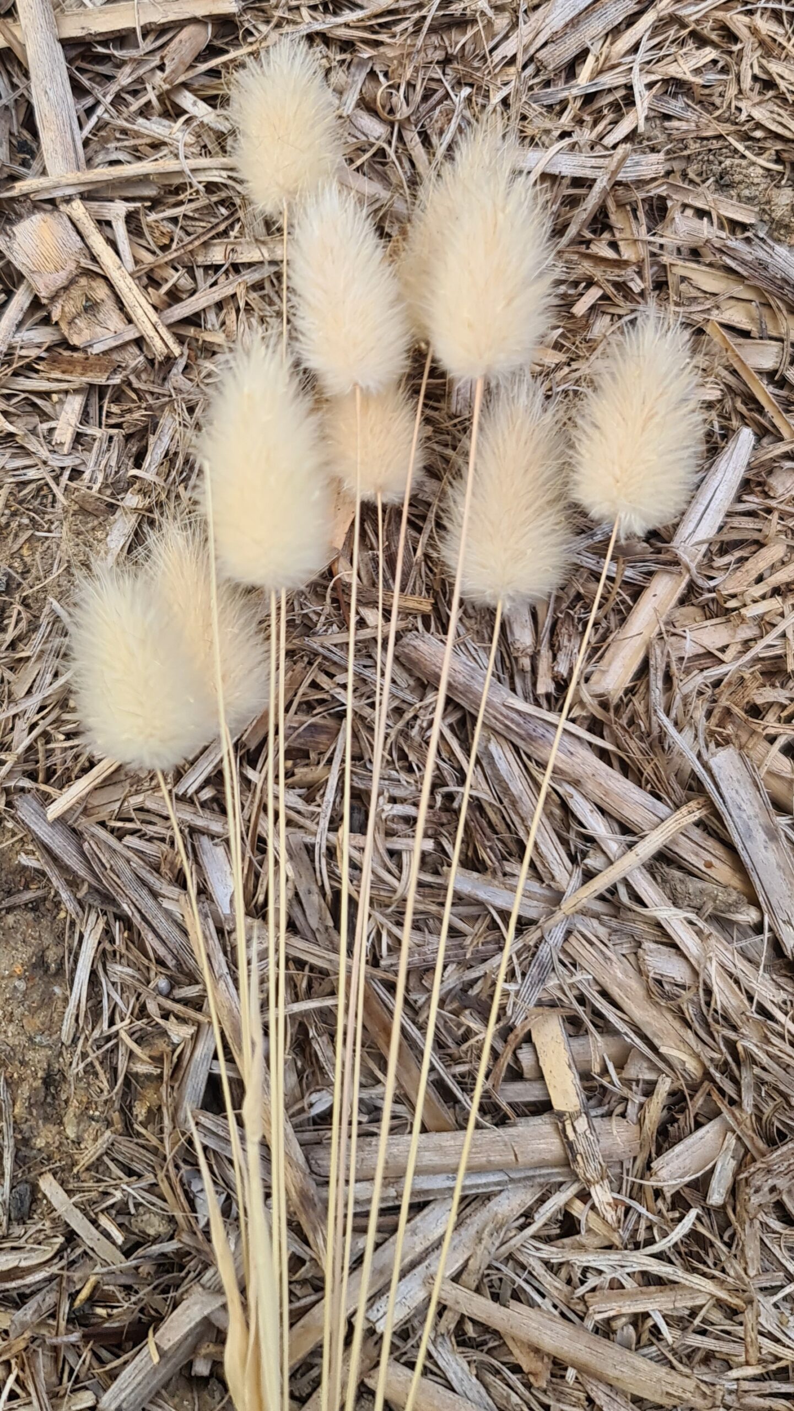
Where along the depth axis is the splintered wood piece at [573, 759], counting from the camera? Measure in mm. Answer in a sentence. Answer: The splintered wood piece at [573, 759] lies at roughly 187 mm from the camera.
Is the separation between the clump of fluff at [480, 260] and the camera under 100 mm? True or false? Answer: False.
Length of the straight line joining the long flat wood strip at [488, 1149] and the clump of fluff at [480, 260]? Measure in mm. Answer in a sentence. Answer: The long flat wood strip at [488, 1149] and the clump of fluff at [480, 260] sit about 146 mm from each other.
